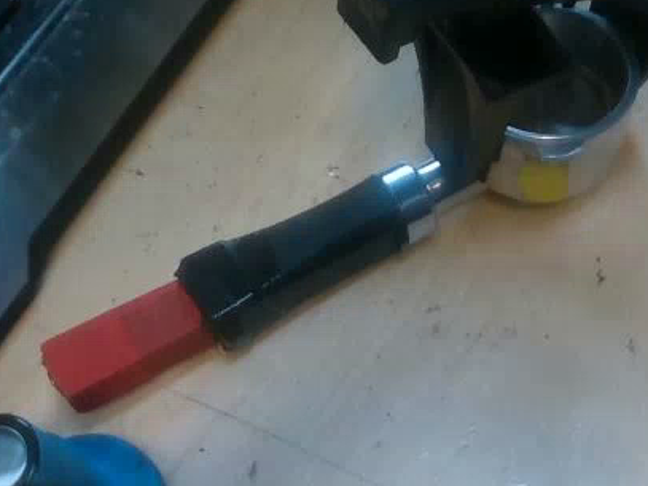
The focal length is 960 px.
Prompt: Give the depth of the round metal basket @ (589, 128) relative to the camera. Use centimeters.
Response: 29.4 centimeters

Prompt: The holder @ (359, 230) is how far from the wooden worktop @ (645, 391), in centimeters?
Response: 10.4 centimeters

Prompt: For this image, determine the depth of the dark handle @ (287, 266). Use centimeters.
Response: 30.3 centimeters

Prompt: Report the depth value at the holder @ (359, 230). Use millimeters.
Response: 308 millimeters

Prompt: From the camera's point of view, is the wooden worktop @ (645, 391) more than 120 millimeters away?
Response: yes

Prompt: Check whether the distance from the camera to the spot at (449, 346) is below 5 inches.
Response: no

